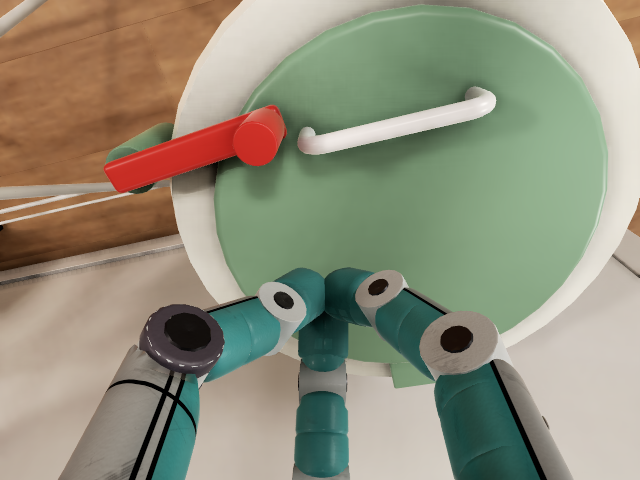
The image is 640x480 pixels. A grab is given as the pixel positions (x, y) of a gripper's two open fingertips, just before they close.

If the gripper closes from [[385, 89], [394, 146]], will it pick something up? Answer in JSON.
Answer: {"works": true}

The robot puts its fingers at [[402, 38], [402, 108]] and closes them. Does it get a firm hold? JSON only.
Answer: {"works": false, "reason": "finger_hits_object"}

